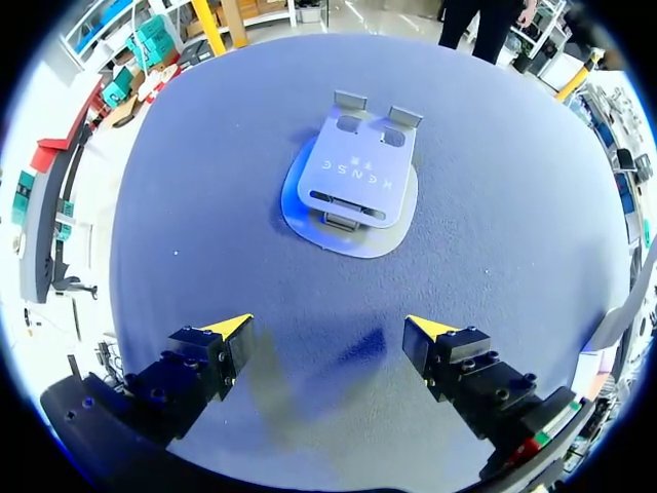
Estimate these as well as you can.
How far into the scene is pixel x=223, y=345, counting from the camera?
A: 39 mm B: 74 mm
B
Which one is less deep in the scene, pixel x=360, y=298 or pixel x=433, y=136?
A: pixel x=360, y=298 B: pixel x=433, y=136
A
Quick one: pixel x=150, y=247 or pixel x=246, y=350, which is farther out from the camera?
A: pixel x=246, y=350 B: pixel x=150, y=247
B
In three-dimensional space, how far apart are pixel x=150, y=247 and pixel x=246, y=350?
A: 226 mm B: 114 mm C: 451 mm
B
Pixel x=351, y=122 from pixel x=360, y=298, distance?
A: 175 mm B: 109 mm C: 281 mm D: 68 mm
B
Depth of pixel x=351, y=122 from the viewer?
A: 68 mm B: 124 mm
B
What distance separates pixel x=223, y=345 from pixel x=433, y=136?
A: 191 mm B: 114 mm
A
